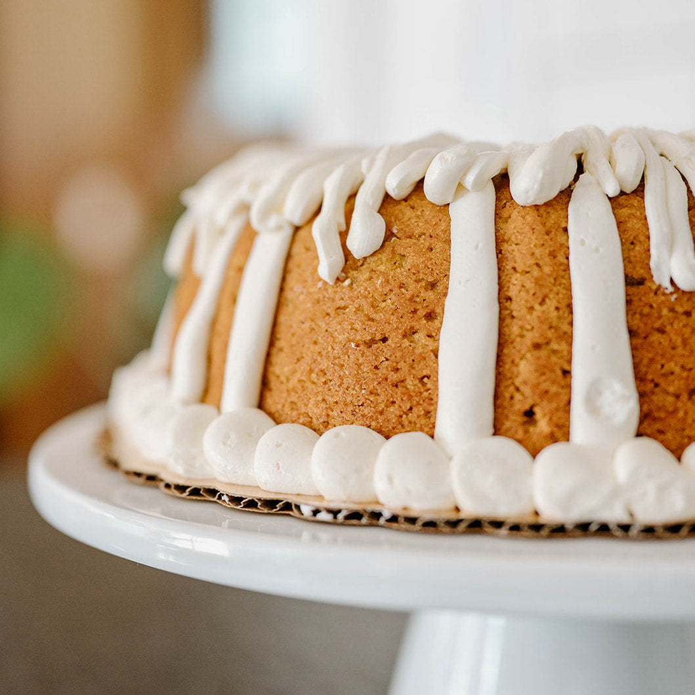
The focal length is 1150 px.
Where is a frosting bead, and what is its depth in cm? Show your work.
Location: (577, 484)
Edge pixels: (533, 462), (629, 514)
Span in the image = √((629 - 533)² + (514 - 462)²) = 109 px
Real span ≈ 2.8 cm
Depth = focal length × real span / span in the image = 1150 × 2.8 / 109 = 29.5 cm
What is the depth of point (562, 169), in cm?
32.9
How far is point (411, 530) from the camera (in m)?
0.304
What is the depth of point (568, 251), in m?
0.331
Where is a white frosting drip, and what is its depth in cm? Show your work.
Location: (598, 323)
Edge pixels: (588, 175), (609, 448)
Span in the image = √((609 - 588)² + (448 - 175)²) = 274 px
Real span ≈ 7.6 cm
Depth = focal length × real span / span in the image = 1150 × 7.6 / 274 = 31.9 cm
